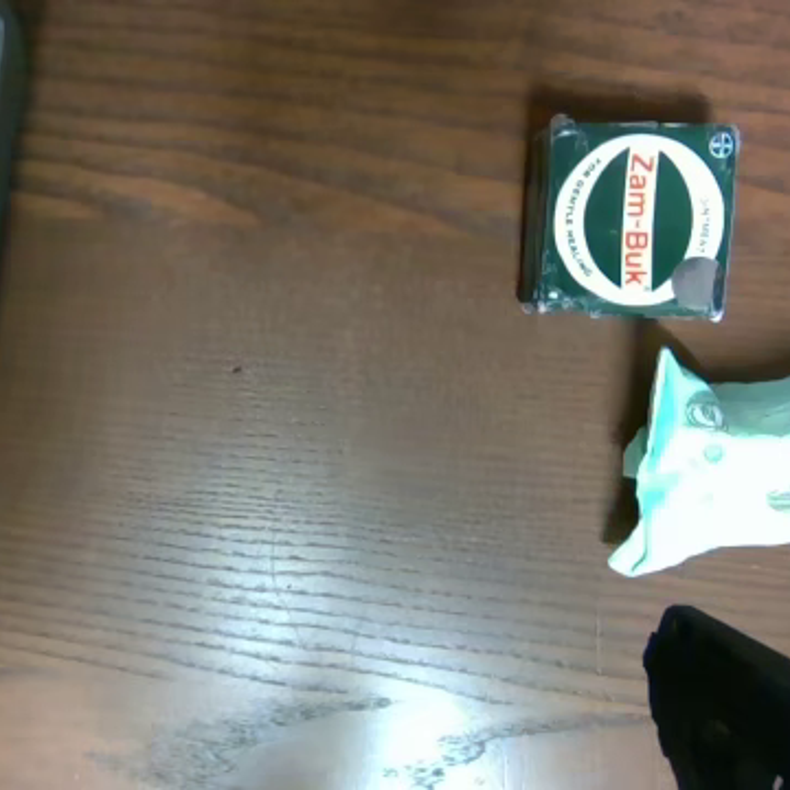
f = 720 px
1. Ignore everything else; how wide is the green Zam-Buk tin?
65 millimeters
